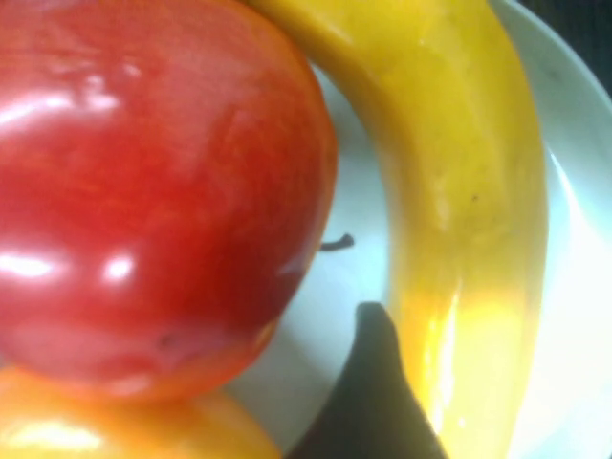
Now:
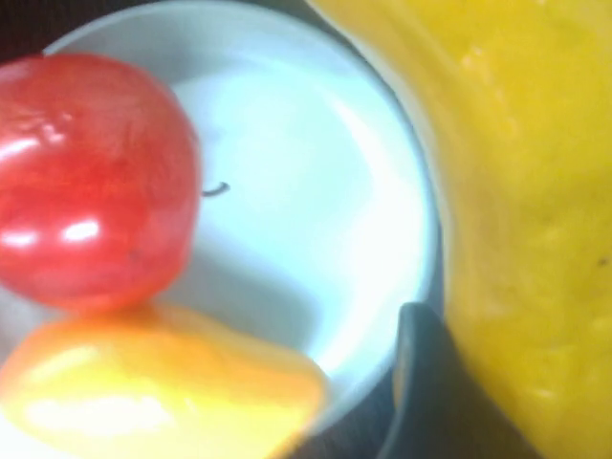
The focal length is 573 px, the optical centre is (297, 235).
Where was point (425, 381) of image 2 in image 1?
on the gripper
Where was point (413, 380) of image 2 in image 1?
on the gripper
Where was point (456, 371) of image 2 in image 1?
on the gripper
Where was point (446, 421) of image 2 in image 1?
on the gripper
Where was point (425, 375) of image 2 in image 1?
on the gripper
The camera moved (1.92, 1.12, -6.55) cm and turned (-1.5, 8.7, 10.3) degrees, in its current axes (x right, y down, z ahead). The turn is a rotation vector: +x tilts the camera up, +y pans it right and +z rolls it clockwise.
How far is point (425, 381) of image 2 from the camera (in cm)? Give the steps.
In image 1: it moves with the camera, so can't triangulate
Depth by eye ≈ 8.5 cm
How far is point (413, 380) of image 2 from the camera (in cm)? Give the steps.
In image 1: it moves with the camera, so can't triangulate
Depth by eye ≈ 8.6 cm
